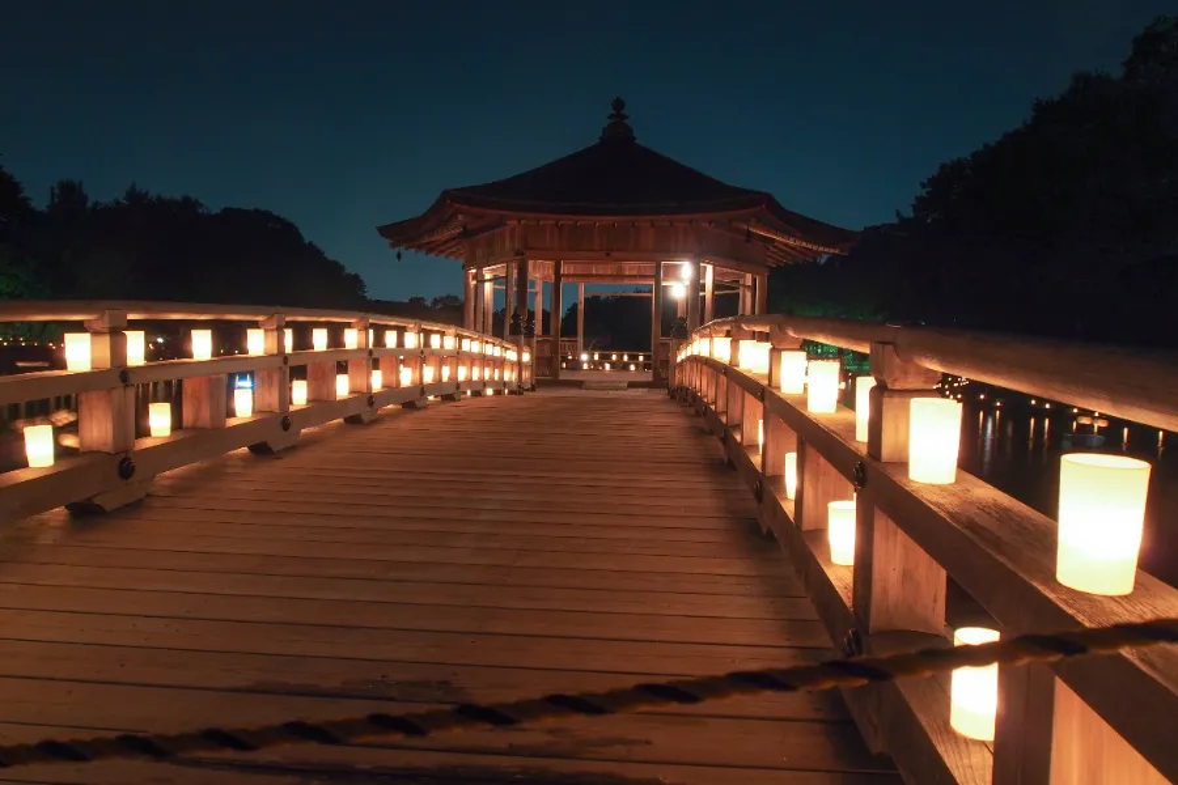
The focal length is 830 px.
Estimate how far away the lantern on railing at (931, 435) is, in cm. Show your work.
Opposite edges: (937, 397), (934, 484)
Physical size ≈ 20.8 cm
Apparent size = √((937 − 934)² + (484 − 397)²) = 87 px
Depth = focal length × physical size ÷ apparent size = 830 × 20.8 ÷ 87 = 198.4 cm
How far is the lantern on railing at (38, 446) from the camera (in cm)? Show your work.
Opposite edges: (38, 424), (38, 468)
Physical size ≈ 22.3 cm
Apparent size = 468 − 424 = 44 px
Depth = focal length × physical size ÷ apparent size = 830 × 22.3 ÷ 44 = 420.7 cm
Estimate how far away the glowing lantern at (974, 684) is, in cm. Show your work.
Opposite edges: (976, 626), (972, 739)
Physical size ≈ 24.3 cm
Apparent size = √((976 − 972)² + (739 − 626)²) = 113 px
Depth = focal length × physical size ÷ apparent size = 830 × 24.3 ÷ 113 = 178.5 cm
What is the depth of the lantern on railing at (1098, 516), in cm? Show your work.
Opposite edges: (1105, 453), (1090, 594)
Physical size ≈ 22.1 cm
Apparent size = √((1105 − 1090)² + (594 − 453)²) = 142 px
Depth = focal length × physical size ÷ apparent size = 830 × 22.1 ÷ 142 = 129.2 cm
